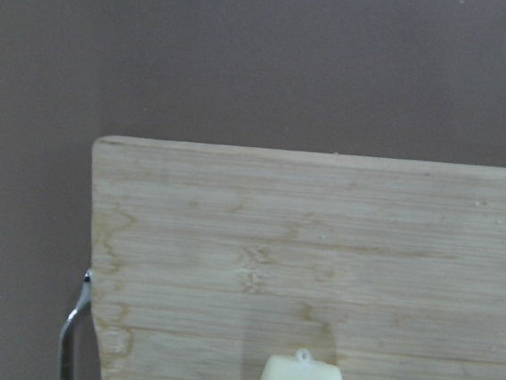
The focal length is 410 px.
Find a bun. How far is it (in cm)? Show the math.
Pixel: (298, 372)
Edges: (265, 366), (337, 366)
Size in pixels = 337 − 265 = 72 px
Actual size ≈ 3.2 cm
Depth = focal length × actual size / size in pixels = 410 × 3.2 / 72 = 18.2 cm
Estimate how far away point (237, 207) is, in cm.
17.5
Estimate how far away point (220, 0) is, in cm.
18.3
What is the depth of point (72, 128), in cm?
19.3
